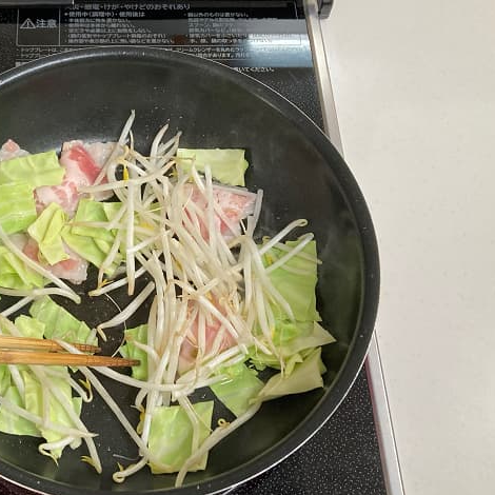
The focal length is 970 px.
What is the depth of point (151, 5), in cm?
60.7
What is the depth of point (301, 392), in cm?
48.7
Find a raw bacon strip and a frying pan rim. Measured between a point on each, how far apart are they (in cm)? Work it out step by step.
Raw bacon strip: pixel (72, 177), depth ≈ 57.0 cm
Frying pan rim: pixel (215, 480), depth ≈ 43.6 cm
Gap in the image plane ≈ 16.8 cm
Depth gap = 57.0 - 43.6 = 13.4 cm
Distance = √(gap in the image plane² + depth gap²) = √(16.8² + 13.4²) = 21.5 cm
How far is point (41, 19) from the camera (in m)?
0.605
